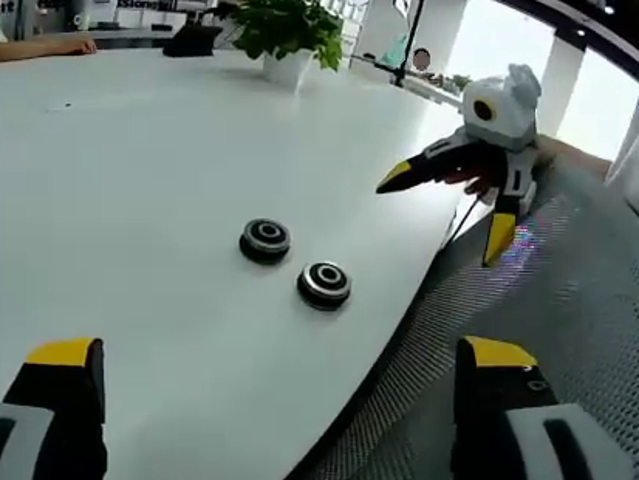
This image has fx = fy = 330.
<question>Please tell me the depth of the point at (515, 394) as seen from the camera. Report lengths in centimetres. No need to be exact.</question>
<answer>Depth: 7 centimetres.</answer>
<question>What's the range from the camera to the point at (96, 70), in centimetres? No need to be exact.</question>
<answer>The point at (96, 70) sits about 60 centimetres away.</answer>
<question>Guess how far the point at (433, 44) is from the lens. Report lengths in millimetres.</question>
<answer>I'd say 4538 millimetres.</answer>
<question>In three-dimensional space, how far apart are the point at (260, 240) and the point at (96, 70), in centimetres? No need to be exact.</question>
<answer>roughly 74 centimetres</answer>
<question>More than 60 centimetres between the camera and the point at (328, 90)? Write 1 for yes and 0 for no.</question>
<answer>1</answer>
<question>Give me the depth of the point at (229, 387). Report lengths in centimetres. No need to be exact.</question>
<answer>Roughly 18 centimetres from the viewpoint.</answer>
